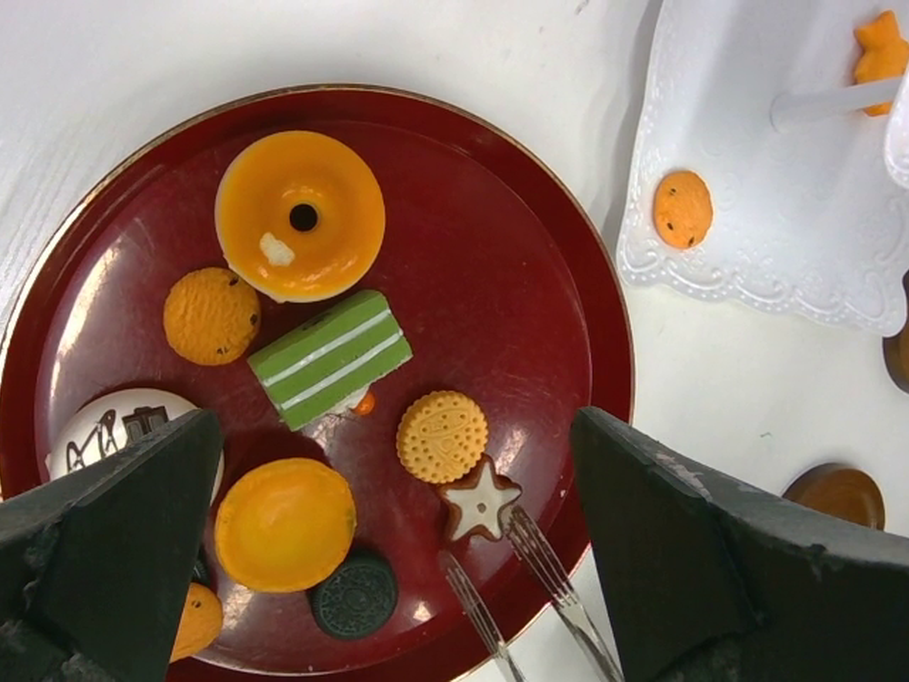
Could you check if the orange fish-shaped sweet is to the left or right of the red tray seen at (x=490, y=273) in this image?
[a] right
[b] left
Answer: a
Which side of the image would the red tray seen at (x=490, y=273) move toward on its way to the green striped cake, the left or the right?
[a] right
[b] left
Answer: b
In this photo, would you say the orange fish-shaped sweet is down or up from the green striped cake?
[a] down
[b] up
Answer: b
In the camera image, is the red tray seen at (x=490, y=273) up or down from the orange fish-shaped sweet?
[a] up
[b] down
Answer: b
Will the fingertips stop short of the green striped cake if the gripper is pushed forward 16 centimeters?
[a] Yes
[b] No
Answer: b
